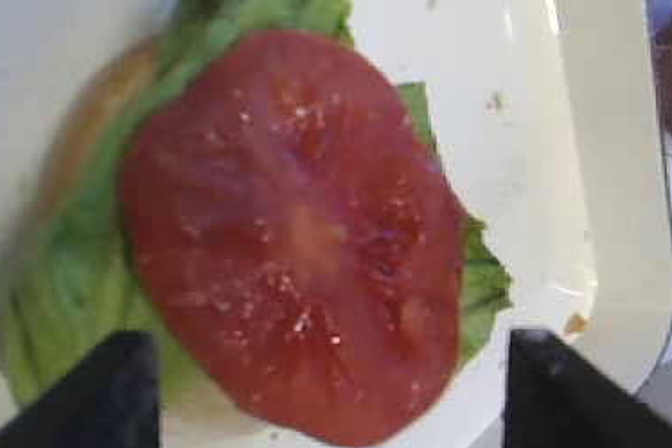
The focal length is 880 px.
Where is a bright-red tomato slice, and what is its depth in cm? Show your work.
Pixel: (295, 220)
Opposite edges: (189, 348), (425, 146)
Apparent size = √((425 − 189)² + (348 − 146)²) = 311 px
True size ≈ 6.3 cm
Distance from the camera = focal length × true size ÷ apparent size = 880 × 6.3 ÷ 311 = 17.8 cm
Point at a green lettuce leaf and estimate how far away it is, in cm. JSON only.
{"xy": [63, 292], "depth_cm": 15.2}
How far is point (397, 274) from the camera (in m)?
0.175
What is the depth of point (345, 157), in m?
0.168
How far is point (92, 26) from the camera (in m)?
0.165
